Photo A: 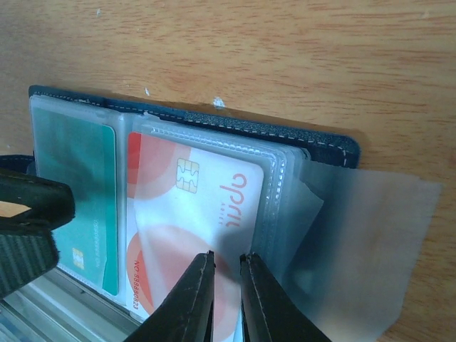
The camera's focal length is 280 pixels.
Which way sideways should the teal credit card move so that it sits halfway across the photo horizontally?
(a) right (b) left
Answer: a
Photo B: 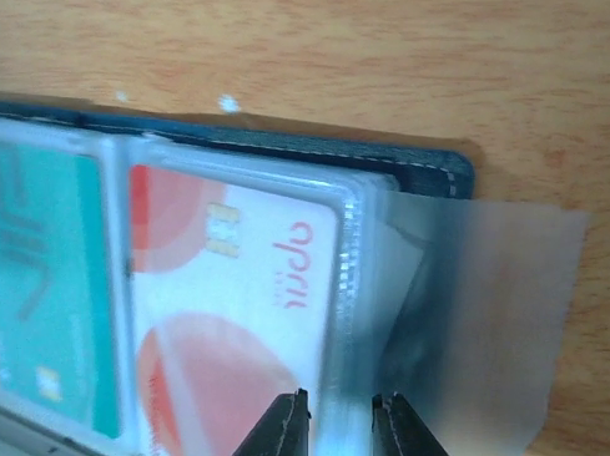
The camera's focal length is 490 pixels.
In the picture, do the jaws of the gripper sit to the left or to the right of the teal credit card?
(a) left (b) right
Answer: b
